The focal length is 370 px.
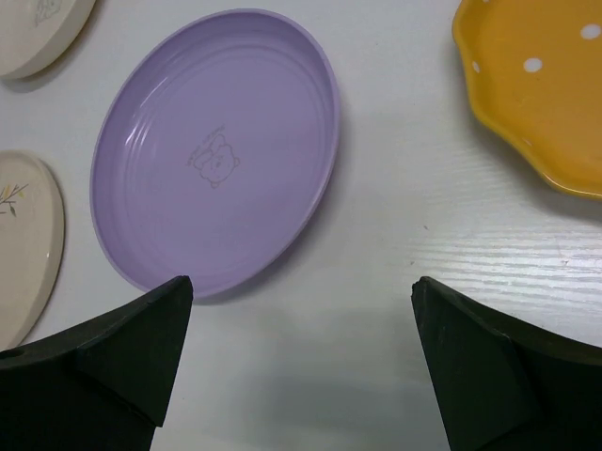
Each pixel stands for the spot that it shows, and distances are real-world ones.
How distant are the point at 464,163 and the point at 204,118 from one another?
182mm

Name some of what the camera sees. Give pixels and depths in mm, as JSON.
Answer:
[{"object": "lavender plate", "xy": [217, 151], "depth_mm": 260}]

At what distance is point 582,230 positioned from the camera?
0.17m

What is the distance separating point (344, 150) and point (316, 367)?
126 mm

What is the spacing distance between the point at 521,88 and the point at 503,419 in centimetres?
16.2

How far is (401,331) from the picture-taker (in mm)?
189

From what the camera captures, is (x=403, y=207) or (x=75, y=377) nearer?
(x=75, y=377)

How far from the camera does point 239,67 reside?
0.27 m

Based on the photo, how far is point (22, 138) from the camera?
378 millimetres

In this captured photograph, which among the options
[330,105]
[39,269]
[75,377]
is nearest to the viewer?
[75,377]

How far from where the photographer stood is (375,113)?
0.22 m

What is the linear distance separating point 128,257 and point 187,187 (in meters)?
0.06

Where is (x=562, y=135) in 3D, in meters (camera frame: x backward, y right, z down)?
(-0.169, 0.118, -0.044)

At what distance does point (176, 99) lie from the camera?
0.928ft

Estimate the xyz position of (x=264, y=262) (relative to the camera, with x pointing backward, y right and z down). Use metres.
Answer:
(-0.202, -0.023, 0.018)

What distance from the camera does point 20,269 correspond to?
0.33 m

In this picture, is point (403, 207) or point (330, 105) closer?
point (403, 207)

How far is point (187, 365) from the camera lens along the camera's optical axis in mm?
237
